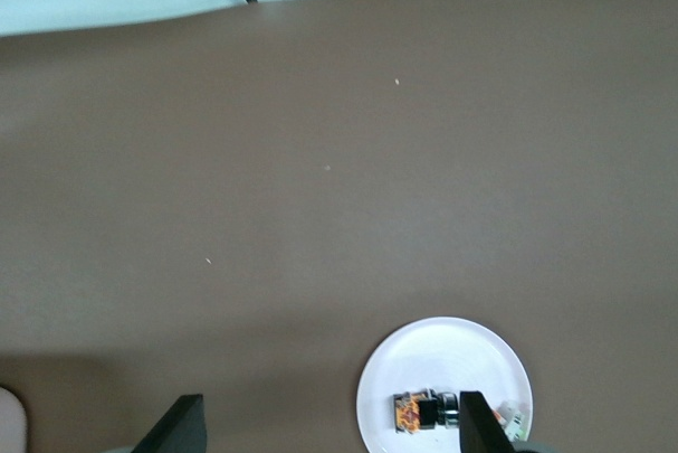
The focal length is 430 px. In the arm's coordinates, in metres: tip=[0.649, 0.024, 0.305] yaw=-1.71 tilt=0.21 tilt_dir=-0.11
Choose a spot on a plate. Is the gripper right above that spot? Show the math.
Plate: at (436, 348)
Where the gripper would land: (349, 323)
Gap right in the picture: about 0.094 m
Gap up in the picture: about -0.027 m
Picture right, in the arm's axes = (cos(yaw), sin(yaw)) = (cos(-1.71), sin(-1.71)) = (-0.139, -0.990)
Picture up, in the arm's axes = (-sin(yaw), cos(yaw)) = (0.990, -0.139)
Move = gap right * picture right + gap up * picture up = 0.094 * (-0.139, -0.990) + (-0.027) * (0.990, -0.139) = (-0.040, -0.089) m
Target = tip + move = (0.649, 0.024) + (-0.040, -0.089) = (0.609, -0.065) m
Distance to move = sqrt((-0.040)^2 + (-0.089)^2) = 0.098 m
Lined up (within 0.02 m)? 0.098 >= 0.02, so no
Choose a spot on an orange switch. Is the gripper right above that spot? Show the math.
Orange switch: at (420, 409)
Where the gripper would land: (349, 323)
Gap right in the picture: about 0.071 m
Gap up in the picture: about -0.085 m
Picture right, in the arm's axes = (cos(yaw), sin(yaw)) = (cos(-1.71), sin(-1.71)) = (-0.139, -0.990)
Picture up, in the arm's axes = (-sin(yaw), cos(yaw)) = (0.990, -0.139)
Move = gap right * picture right + gap up * picture up = 0.071 * (-0.139, -0.990) + (-0.085) * (0.990, -0.139) = (-0.094, -0.058) m
Target = tip + move = (0.649, 0.024) + (-0.094, -0.058) = (0.555, -0.034) m
Distance to move = sqrt((-0.094)^2 + (-0.058)^2) = 0.110 m
Lined up (within 0.02 m)? 0.110 >= 0.02, so no
